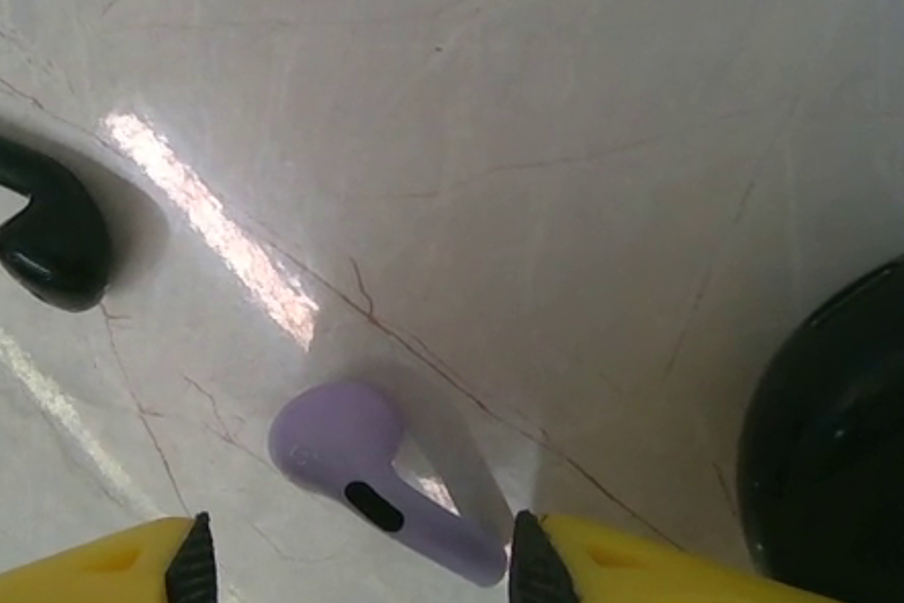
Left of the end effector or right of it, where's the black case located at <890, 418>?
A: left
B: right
B
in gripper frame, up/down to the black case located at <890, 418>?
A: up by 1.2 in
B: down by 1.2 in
A
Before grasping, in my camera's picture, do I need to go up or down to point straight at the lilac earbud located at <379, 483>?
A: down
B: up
B
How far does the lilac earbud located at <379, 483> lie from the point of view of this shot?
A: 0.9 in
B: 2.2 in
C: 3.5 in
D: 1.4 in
C
